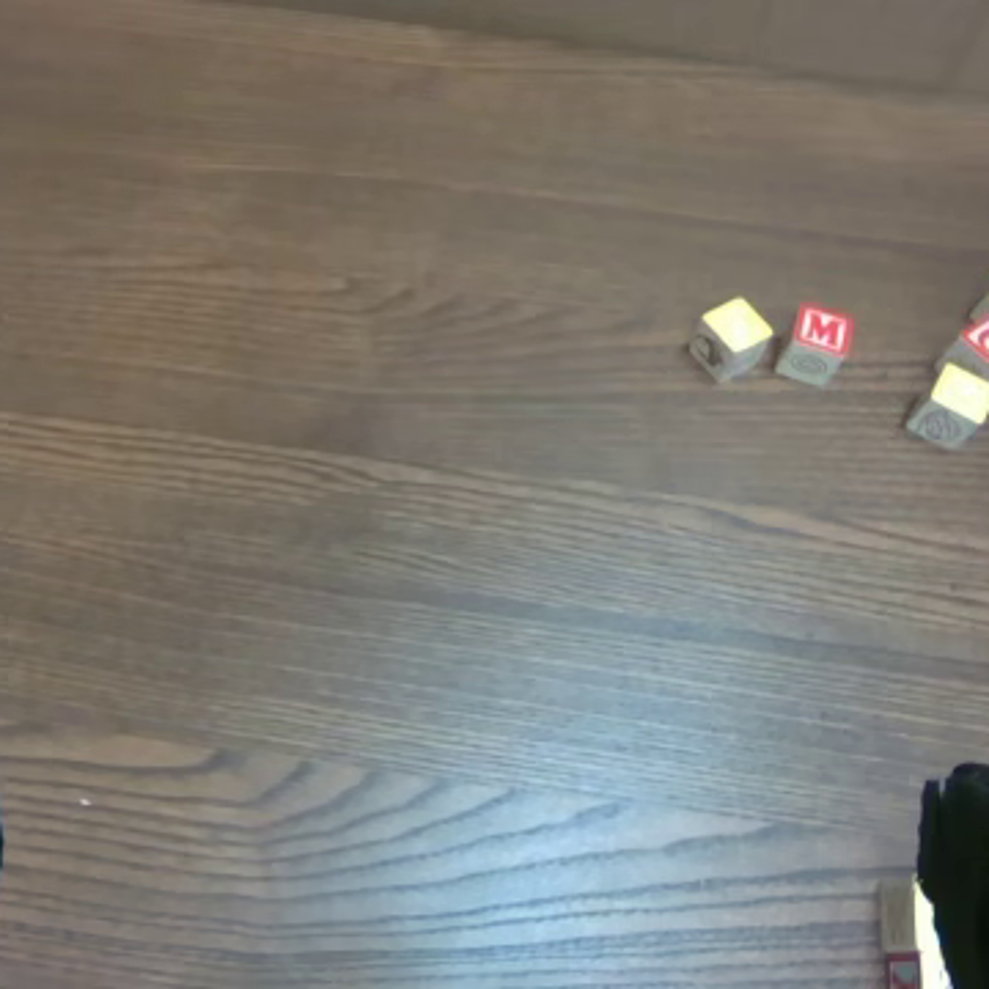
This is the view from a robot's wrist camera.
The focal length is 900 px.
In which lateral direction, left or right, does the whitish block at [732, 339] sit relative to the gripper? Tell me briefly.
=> Right, judging by the image.
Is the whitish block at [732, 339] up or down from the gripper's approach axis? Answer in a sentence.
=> Move the gripper down.
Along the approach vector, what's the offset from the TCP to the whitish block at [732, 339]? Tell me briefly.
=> 40.9 centimeters ahead.
